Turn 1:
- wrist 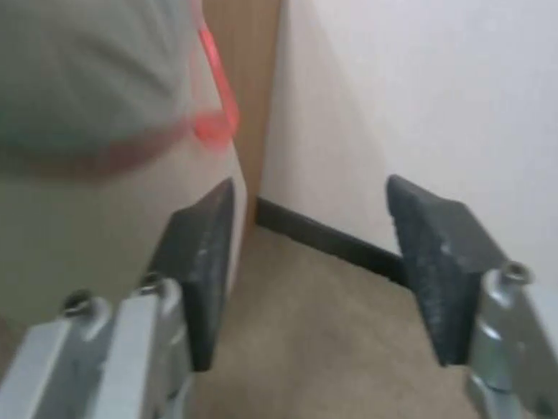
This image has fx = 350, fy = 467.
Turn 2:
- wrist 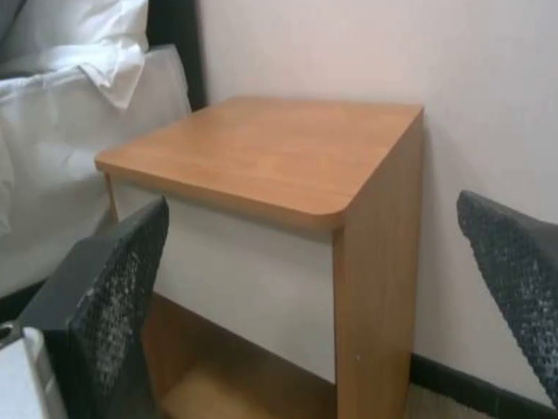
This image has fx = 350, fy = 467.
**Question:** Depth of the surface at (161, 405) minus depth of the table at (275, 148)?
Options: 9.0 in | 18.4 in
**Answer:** 9.0 in

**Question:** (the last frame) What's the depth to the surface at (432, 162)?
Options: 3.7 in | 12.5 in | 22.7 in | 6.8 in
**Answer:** 22.7 in

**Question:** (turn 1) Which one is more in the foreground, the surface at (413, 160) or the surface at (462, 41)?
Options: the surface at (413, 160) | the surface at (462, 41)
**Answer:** the surface at (462, 41)

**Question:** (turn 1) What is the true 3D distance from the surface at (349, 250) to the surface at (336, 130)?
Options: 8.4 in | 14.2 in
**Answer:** 8.4 in

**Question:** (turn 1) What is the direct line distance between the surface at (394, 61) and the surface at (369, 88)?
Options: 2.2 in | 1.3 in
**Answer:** 2.2 in

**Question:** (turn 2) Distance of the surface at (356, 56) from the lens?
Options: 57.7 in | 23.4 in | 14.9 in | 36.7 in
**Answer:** 23.4 in

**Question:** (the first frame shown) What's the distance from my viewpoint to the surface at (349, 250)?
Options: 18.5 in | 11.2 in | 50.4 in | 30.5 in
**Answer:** 30.5 in

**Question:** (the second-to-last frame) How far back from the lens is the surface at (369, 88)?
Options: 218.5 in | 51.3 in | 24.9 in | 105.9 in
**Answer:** 24.9 in

